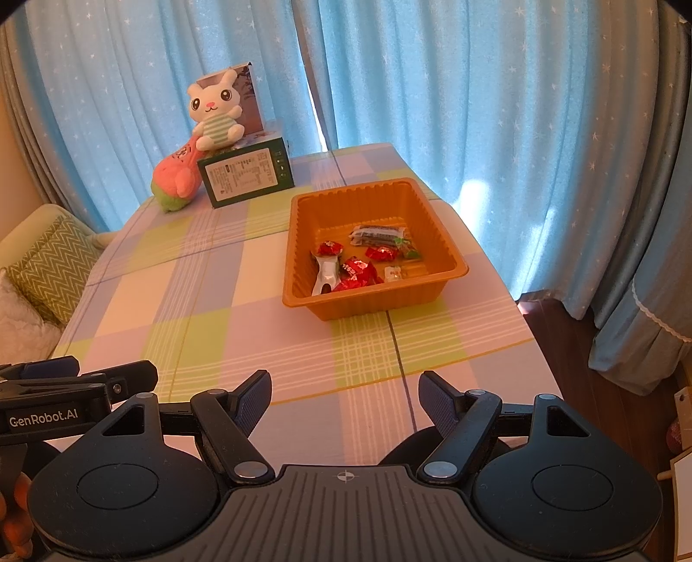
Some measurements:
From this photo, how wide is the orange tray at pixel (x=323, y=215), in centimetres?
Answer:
21.4cm or so.
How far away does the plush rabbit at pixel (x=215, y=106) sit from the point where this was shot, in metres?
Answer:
About 0.580m.
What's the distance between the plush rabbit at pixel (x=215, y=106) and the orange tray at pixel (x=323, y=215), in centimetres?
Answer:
Roughly 37.1cm.
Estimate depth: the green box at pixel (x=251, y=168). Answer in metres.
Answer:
Roughly 0.661m.
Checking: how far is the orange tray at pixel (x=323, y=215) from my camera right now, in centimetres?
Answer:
Somewhere near 55.2cm.
